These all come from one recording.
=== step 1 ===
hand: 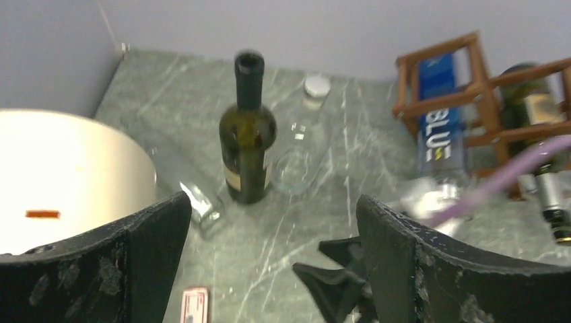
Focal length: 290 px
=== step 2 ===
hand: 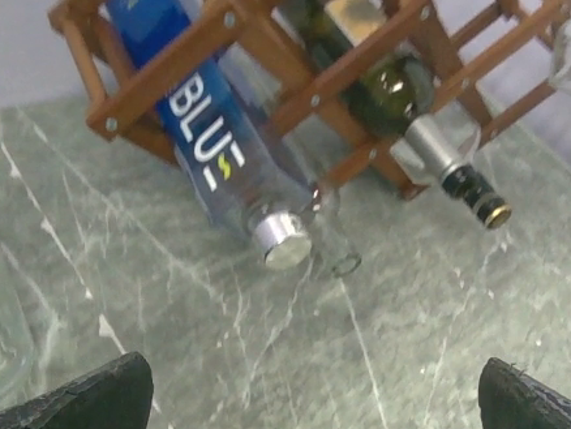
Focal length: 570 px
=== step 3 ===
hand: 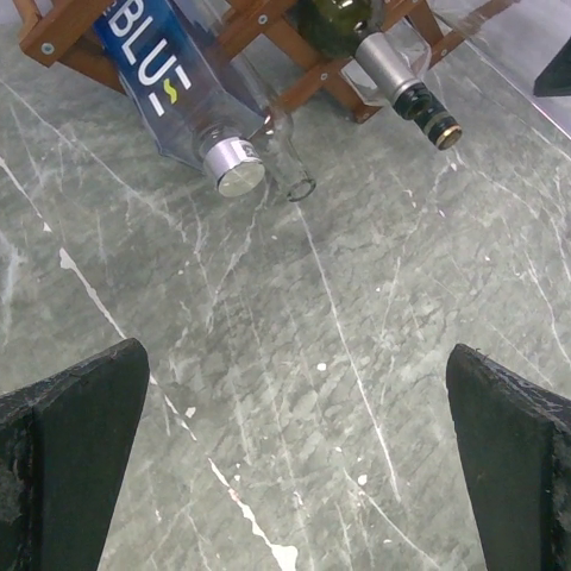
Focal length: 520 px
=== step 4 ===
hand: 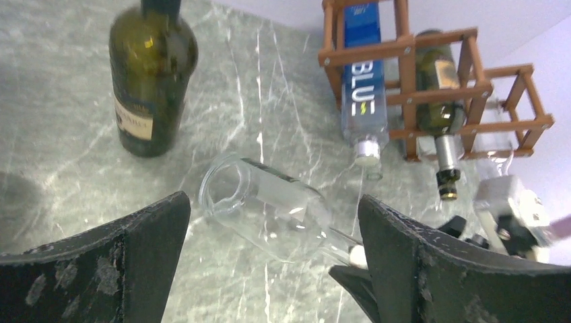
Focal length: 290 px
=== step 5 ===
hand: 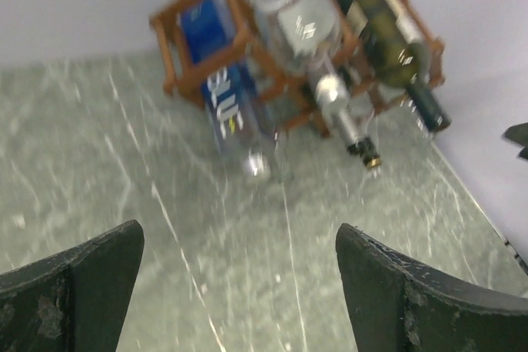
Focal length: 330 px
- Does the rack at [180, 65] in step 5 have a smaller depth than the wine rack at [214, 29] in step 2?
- Nope.
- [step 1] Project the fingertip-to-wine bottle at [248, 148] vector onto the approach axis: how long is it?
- 0.158m.
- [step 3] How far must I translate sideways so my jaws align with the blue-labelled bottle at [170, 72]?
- Left by 0.088m.
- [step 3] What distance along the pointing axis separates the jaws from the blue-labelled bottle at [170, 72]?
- 0.229m.
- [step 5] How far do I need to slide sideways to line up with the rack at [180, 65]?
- Left by 0.091m.
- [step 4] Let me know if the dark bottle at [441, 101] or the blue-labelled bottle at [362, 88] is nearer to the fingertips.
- The blue-labelled bottle.
